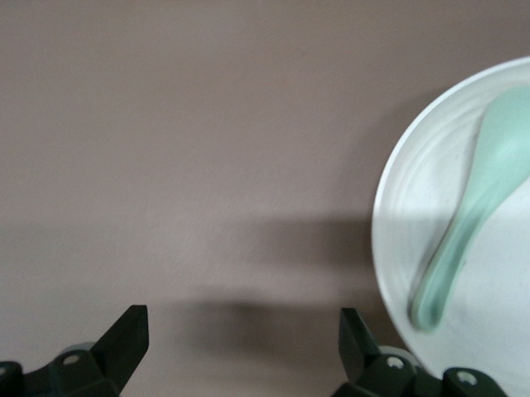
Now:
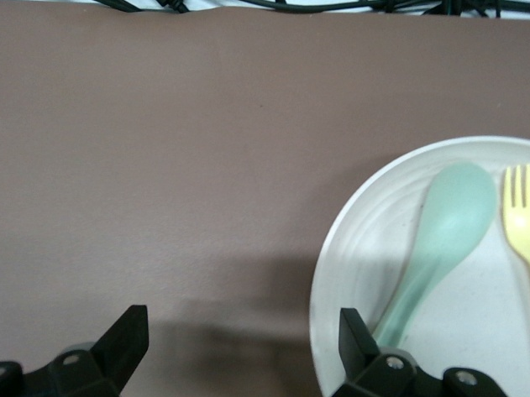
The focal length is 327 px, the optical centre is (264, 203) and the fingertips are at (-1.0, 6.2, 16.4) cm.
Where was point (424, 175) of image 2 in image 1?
[477, 104]
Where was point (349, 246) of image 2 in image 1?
[403, 181]
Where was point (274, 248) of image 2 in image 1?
[326, 192]
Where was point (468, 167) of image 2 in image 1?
[525, 91]
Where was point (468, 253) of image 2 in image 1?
[526, 177]
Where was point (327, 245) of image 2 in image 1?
[383, 181]
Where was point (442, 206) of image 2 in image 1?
[497, 133]
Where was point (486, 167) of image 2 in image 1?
out of view
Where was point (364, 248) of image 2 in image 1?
[418, 182]
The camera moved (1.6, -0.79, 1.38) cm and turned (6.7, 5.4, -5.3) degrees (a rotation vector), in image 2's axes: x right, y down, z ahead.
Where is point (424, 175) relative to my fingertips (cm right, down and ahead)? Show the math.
In image 1: (477, 104)
Lens distortion: small, but the parallax is too slight for a reliable depth
Depth by eye ≈ 19.6 cm
Right of the camera = (x - centre x) × depth / focal length = (424 - 264) × 19.6 / 327 = 9.6 cm
Down from the camera = (y - centre y) × depth / focal length = (175 - 203) × 19.6 / 327 = -1.7 cm
Offset = (right, down, depth) - fingertips = (9.6, -1.7, 19.6) - (-1.0, 6.2, 16.4) = (10.6, -7.9, 3.2) cm
Would the fingertips close on that exact spot? no
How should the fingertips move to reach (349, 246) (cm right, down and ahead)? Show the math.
In image 1: (403, 181)
Lens distortion: small
Without the rotation = (403, 181) rotated by (-6.7, -5.4, 5.3) degrees = (368, 230)
Shift in x = 368 - 349 = 19 px
Pixels from centre = 368 - 264 = 104 px
Depth = (focal length × move right - pixels from centre × move ahead) / shift = (327 × 1.6 - 104 × 1.38) / 19 = (523.2 - 143.52) / 19 = 379.68 / 19 = 20.0 cm
Right of the camera = (x - centre x) × depth / focal length = (349 - 264) × 20.0 / 327 = 5.2 cm
Down from the camera = (y - centre y) × depth / focal length = (246 - 203) × 20.0 / 327 = 2.6 cm
Offset = (right, down, depth) - fingertips = (5.2, 2.6, 20.0) - (-1.0, 6.2, 16.4) = (6.2, -3.6, 3.6) cm
Would the fingertips close on that exact spot? no
